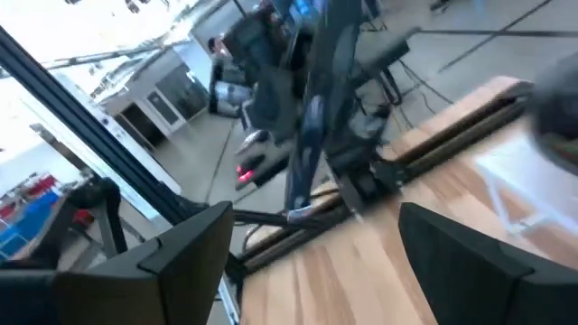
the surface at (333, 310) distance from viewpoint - 0.48 m
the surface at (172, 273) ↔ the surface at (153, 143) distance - 5.32 m
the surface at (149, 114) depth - 4.73 m
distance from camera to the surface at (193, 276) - 0.07 m
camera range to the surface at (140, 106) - 4.66 m
